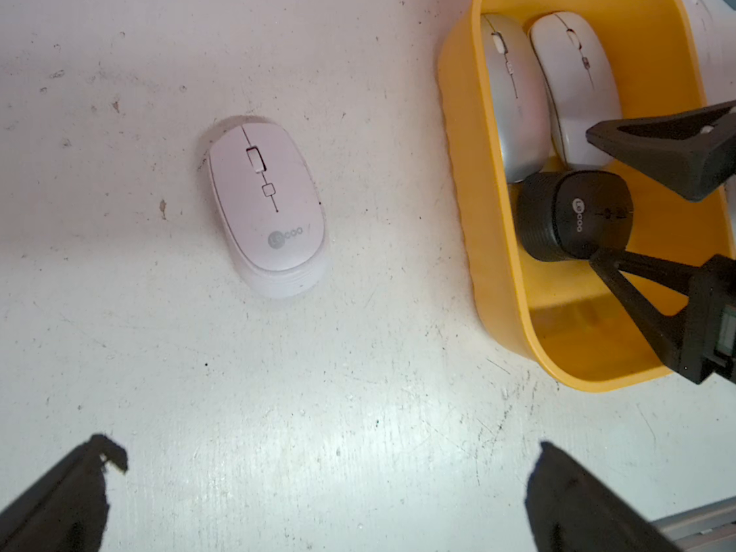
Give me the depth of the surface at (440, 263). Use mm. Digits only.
310
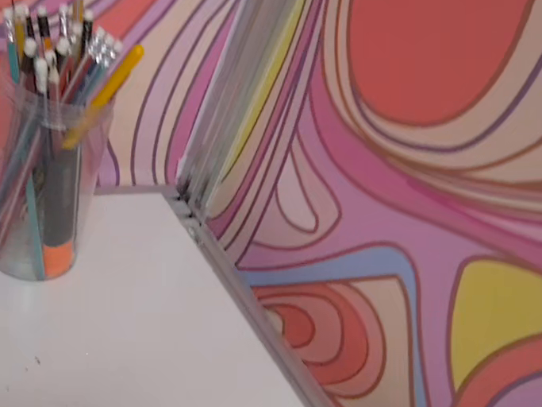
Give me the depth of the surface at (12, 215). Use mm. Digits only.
385
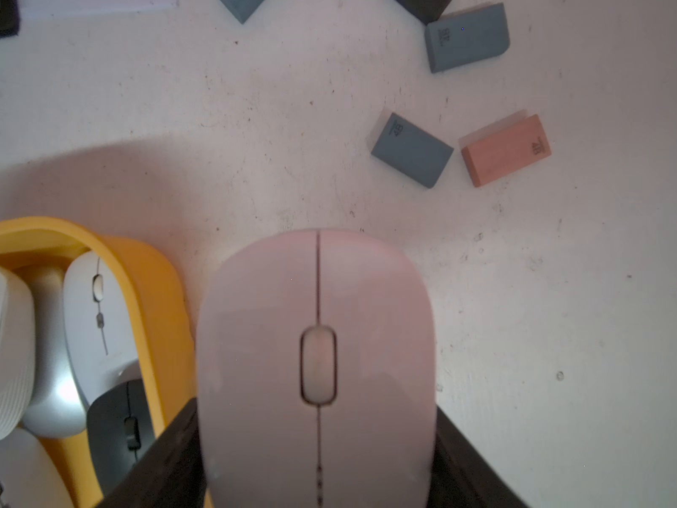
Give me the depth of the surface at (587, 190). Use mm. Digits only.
194
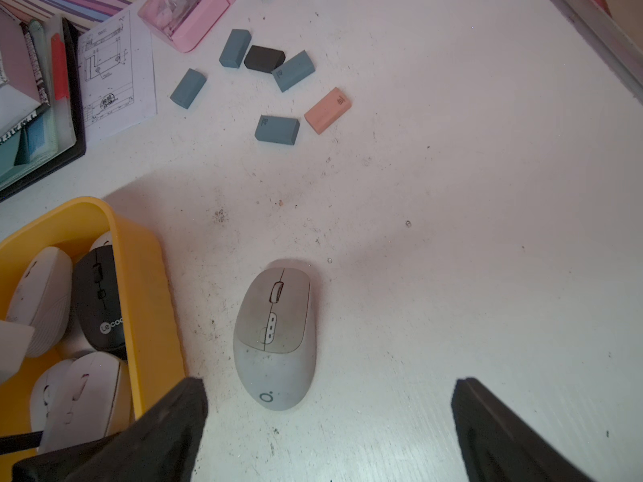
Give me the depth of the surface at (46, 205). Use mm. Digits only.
379
